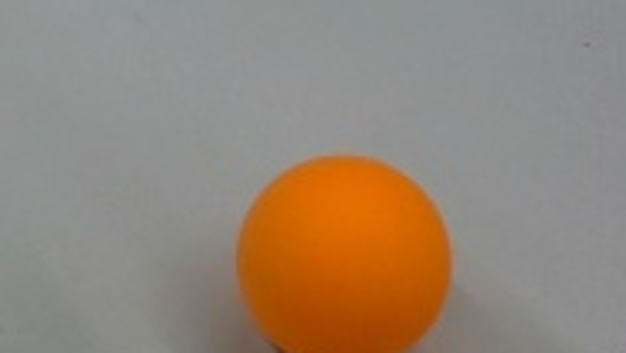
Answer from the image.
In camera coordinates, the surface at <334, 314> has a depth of 12.5 centimetres.
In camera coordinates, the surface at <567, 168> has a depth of 19.4 centimetres.
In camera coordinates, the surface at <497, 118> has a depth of 20.2 centimetres.
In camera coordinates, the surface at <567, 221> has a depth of 18.2 centimetres.
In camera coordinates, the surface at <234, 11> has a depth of 21.7 centimetres.
